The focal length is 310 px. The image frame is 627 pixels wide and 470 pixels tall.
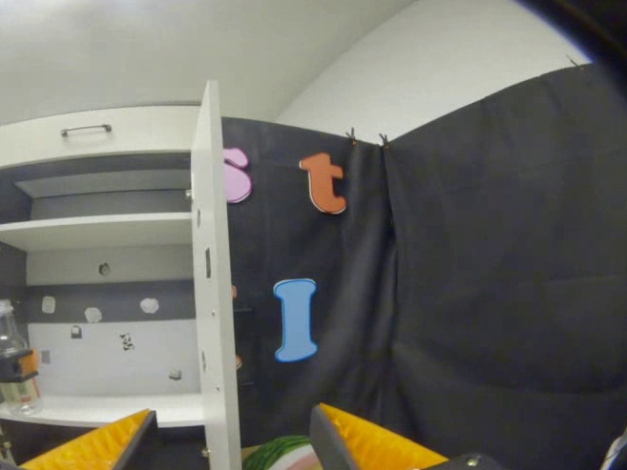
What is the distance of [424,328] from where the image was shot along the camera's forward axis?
1.058m

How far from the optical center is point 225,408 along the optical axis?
26.0 cm

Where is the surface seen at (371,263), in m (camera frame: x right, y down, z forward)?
(0.222, 0.115, 1.144)

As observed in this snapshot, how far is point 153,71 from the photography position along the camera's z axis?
1785 mm

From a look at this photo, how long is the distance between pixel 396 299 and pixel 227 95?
2219mm

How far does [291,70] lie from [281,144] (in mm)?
1485

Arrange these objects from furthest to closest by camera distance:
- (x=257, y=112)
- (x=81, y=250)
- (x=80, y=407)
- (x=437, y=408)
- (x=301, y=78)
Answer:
(x=257, y=112), (x=301, y=78), (x=437, y=408), (x=81, y=250), (x=80, y=407)

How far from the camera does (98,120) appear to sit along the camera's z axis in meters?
0.519

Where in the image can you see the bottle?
(21, 395)

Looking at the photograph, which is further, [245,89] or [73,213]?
[245,89]

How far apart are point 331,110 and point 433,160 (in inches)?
40.39

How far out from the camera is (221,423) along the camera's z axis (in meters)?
0.274

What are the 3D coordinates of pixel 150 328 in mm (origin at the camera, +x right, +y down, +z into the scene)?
(-415, 269, 671)

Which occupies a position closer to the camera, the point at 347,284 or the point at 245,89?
the point at 347,284

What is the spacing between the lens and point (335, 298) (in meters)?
1.063

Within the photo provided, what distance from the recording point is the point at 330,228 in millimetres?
1135

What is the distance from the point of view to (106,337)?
607 mm

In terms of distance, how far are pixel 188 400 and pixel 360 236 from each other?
2.884ft
